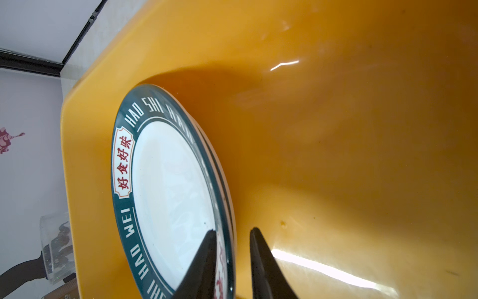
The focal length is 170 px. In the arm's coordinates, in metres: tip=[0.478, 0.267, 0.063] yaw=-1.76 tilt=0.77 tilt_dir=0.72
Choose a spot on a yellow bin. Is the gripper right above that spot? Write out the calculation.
Yellow bin: at (329, 94)
Spot straight below the gripper: (230, 237)
Gap right in the picture ≈ 0.043 m
Gap up in the picture ≈ 0.077 m
Picture right, in the arm's axes = (cos(yaw), sin(yaw)) = (cos(-1.76), sin(-1.76)) = (-0.188, -0.982)
Picture up, in the arm's axes = (-sin(yaw), cos(yaw)) = (0.982, -0.188)
Move = gap right × picture right + gap up × picture up = 0.043 × (-0.188, -0.982) + 0.077 × (0.982, -0.188) = (0.068, -0.057) m
Target = tip + move = (0.478, 0.267) + (0.068, -0.057) = (0.546, 0.210) m
Distance to move = √(0.068² + (-0.057)²) = 0.089 m
Lined up (within 0.02 m)? 0.089 ≥ 0.02, so no
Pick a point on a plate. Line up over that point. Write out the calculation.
Plate: at (170, 190)
Spot straight below the gripper: (230, 237)
Gap right in the picture ≈ -0.083 m
Gap up in the picture ≈ 0.007 m
Picture right, in the arm's axes = (cos(yaw), sin(yaw)) = (cos(-1.76), sin(-1.76)) = (-0.188, -0.982)
Picture up, in the arm's axes = (-sin(yaw), cos(yaw)) = (0.982, -0.188)
Move = gap right × picture right + gap up × picture up = -0.083 × (-0.188, -0.982) + 0.007 × (0.982, -0.188) = (0.022, 0.080) m
Target = tip + move = (0.478, 0.267) + (0.022, 0.080) = (0.500, 0.347) m
Distance to move = √(0.022² + 0.080²) = 0.083 m
Lined up to begin with (within 0.02 m)? 0.083 ≥ 0.02, so no
